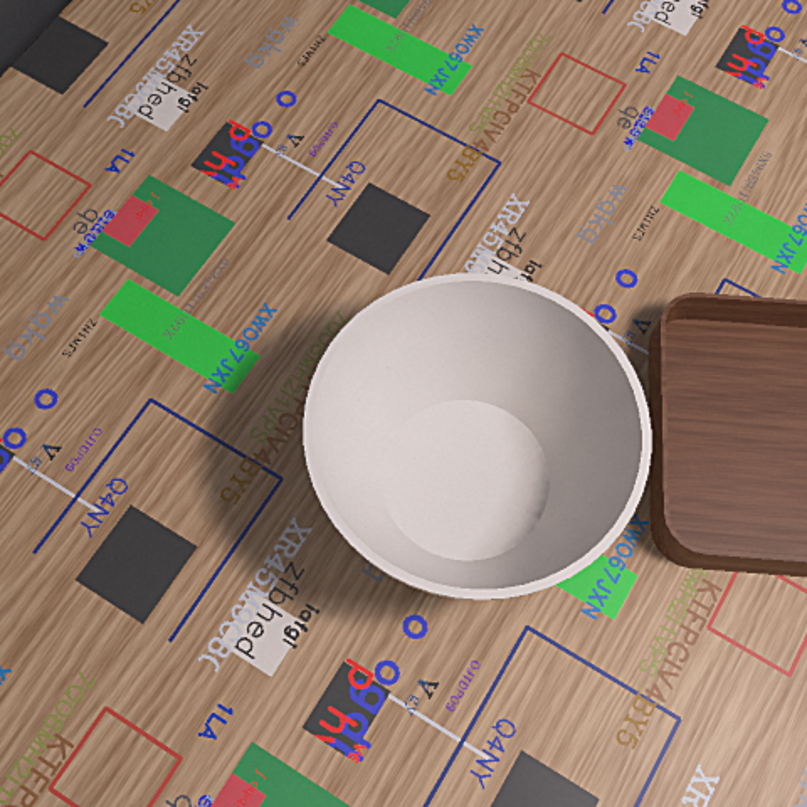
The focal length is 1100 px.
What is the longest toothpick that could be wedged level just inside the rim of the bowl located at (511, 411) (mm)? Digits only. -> 137
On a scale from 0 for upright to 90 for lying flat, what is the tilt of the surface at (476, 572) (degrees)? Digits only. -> 29
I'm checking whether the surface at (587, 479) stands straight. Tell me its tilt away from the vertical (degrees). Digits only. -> 27
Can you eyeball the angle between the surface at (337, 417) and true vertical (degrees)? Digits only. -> 21
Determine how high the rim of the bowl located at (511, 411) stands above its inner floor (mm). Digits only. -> 69
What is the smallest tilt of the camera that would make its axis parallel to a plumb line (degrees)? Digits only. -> 22
